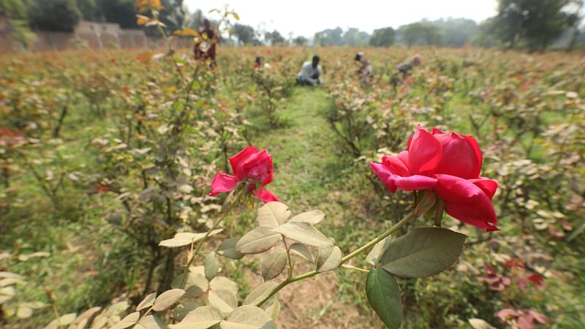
Which lies at a shorter distance from the camera: pixel (240, 182) or the green leaf located at (423, 252)?
[a] pixel (240, 182)
[b] the green leaf located at (423, 252)
[b] the green leaf located at (423, 252)
From where this photo was taken, how far away is the rose petal located at (401, 180)?
[a] 4.9 inches
[b] 12.2 inches
[c] 7.7 inches
[d] 19.4 inches
[c] 7.7 inches
What is the distance between the red rose located at (443, 175) and the rose petal located at (401, 180), measured point to point?
[a] 1.7 inches
[b] 1.1 inches
[b] 1.1 inches
Guess how far the red rose located at (443, 175) is from the lens.
[a] 15.1 inches
[b] 7.8 inches
[c] 28.9 inches
[b] 7.8 inches
What's the z-distance of pixel (422, 237) from the camera?
[a] 8.1 inches
[b] 12.7 inches
[a] 8.1 inches
what depth is pixel (424, 150) at
[a] 4.6 inches
[b] 14.7 inches
[c] 8.3 inches
[c] 8.3 inches
If I'm looking through this camera, how far away is pixel (413, 260)?
[a] 4.3 inches
[b] 15.4 inches
[c] 8.1 inches
[c] 8.1 inches
